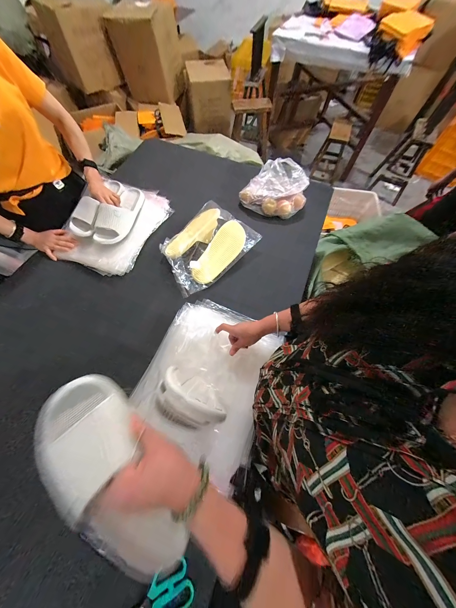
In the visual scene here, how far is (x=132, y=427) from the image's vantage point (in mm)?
275

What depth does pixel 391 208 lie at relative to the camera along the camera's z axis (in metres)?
1.94

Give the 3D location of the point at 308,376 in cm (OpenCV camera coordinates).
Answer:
(10.6, 9.6, 26.7)

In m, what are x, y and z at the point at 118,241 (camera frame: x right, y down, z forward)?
(-0.410, -0.232, 0.756)

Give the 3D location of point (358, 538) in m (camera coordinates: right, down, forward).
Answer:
(0.106, 0.190, 0.163)

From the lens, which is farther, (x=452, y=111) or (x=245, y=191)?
(x=452, y=111)

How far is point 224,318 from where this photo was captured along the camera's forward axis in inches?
25.59

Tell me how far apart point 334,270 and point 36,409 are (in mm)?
1463

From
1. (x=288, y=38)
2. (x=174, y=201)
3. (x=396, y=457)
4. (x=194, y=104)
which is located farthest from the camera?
(x=194, y=104)

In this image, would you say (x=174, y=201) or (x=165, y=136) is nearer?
(x=174, y=201)

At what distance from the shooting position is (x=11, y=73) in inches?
22.99

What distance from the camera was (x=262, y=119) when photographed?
1.78 metres

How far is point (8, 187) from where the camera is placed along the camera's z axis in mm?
661

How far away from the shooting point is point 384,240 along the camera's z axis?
1080 millimetres

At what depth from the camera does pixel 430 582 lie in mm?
126

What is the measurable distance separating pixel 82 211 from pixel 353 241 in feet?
4.19

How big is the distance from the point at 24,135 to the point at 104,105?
1.92 meters

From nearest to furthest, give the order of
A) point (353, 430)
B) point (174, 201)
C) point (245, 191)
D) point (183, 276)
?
1. point (353, 430)
2. point (183, 276)
3. point (245, 191)
4. point (174, 201)

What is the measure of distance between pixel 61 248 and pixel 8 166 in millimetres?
259

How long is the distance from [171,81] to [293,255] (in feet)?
7.45

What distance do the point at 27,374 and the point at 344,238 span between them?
151.6cm

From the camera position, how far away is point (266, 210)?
82.8cm

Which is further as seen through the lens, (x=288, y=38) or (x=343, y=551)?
(x=288, y=38)
